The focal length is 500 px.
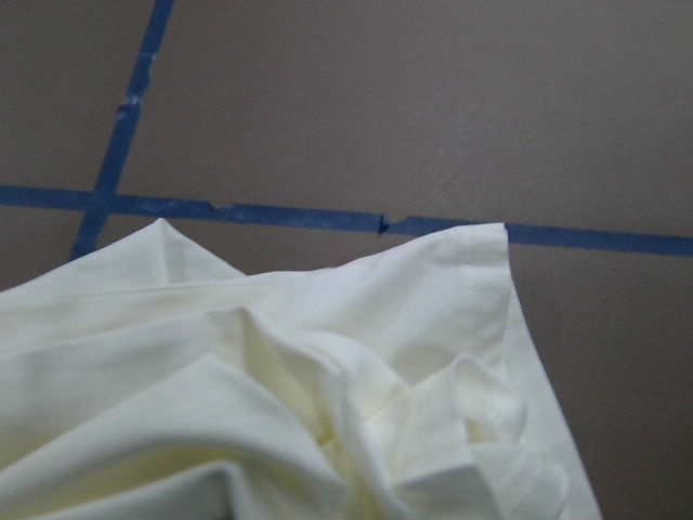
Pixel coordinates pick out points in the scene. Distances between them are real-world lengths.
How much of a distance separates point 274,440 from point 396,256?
3.42 inches

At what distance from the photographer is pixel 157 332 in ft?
0.53

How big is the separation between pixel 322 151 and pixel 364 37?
0.09 meters

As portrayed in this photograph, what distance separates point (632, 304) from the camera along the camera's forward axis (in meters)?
0.21

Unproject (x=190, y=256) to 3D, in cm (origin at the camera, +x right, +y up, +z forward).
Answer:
(-6.5, 0.1, 20.6)

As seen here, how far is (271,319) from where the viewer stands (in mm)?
182

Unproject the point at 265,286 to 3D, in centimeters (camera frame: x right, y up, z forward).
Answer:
(-3.2, -1.1, 19.7)

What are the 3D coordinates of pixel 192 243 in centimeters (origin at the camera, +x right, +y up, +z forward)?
(-6.5, 0.6, 21.0)

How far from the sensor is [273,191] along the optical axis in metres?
0.23

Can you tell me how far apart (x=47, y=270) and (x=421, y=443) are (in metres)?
0.16

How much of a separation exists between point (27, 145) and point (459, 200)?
0.660 feet

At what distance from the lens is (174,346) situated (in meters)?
0.16

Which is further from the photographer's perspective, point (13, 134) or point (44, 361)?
point (13, 134)

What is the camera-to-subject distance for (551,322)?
20.7 centimetres

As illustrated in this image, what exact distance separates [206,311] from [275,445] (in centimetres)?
5.5

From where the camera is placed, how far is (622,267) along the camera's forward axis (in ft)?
0.73

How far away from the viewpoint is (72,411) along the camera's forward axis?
0.15 metres

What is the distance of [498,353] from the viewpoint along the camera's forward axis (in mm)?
190

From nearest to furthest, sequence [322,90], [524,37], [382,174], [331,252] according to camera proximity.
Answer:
1. [331,252]
2. [382,174]
3. [322,90]
4. [524,37]

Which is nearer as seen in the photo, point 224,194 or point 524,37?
point 224,194

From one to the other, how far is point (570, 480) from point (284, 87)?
218 millimetres

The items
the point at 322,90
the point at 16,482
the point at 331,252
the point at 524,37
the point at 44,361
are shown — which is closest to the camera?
the point at 16,482
